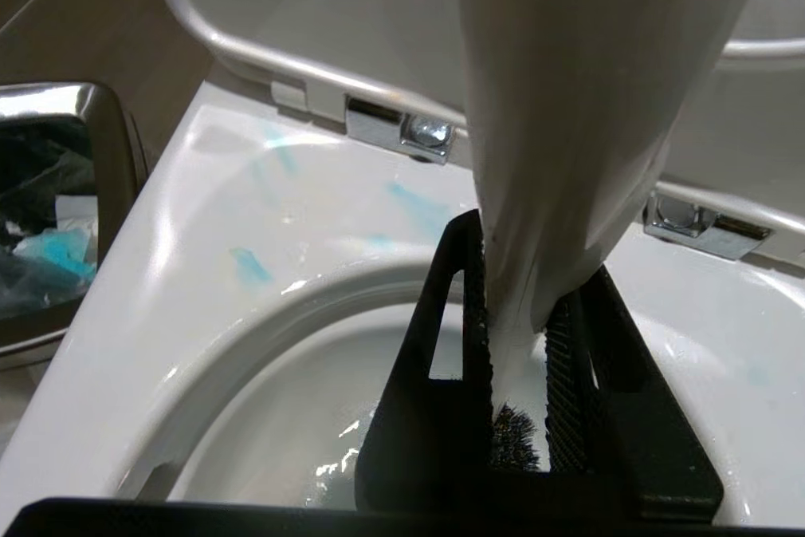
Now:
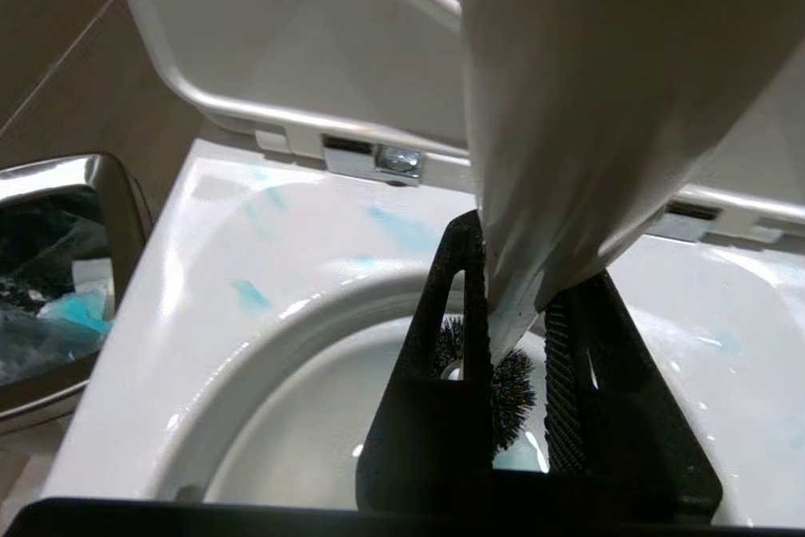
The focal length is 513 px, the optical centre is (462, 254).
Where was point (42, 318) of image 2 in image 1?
[18, 255]
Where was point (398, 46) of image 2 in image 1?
[449, 5]
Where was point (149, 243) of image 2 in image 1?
[141, 196]
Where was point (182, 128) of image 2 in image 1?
[185, 63]
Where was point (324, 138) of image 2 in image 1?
[348, 99]
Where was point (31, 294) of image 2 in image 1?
[8, 227]
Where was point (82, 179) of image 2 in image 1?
[73, 110]
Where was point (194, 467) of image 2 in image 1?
[174, 442]
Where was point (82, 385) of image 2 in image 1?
[59, 335]
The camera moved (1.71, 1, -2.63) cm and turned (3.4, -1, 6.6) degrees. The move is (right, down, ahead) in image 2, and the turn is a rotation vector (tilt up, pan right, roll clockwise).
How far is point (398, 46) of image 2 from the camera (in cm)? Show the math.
Same point in image 1: (449, 5)
Lens distortion: small
Without the rotation = (449, 5) rotated by (-3.4, 1, -6.6) degrees = (432, 44)
Shift in x = 432 - 398 = 34 px
Pixels from centre = 432 - 462 = -30 px
Depth = (focal length · move right - pixels from centre · move ahead) / shift = (513 · 1.71 - (-30) · (-2.63)) / 34 = (877.23 - 78.9) / 34 = 798.33 / 34 = 23.5 cm
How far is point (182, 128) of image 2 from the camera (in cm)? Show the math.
Same point in image 1: (185, 63)
Lens distortion: small
Without the rotation = (185, 63) rotated by (-3.4, 1, -6.6) degrees = (184, 130)
Shift in x = 184 - 182 = 2 px, too small to triangulate
Depth by eye ≈ 74.7 cm
